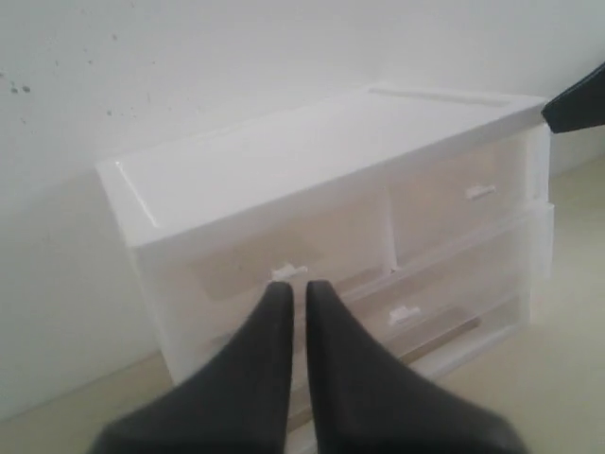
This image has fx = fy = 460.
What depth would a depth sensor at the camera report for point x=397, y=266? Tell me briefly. Approximately 40.9cm.
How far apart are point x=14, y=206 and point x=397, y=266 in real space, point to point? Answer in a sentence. It comes to 36.3cm.
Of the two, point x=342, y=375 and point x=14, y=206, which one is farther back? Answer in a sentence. The farther one is point x=14, y=206.
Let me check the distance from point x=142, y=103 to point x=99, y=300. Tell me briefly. ~22.1cm
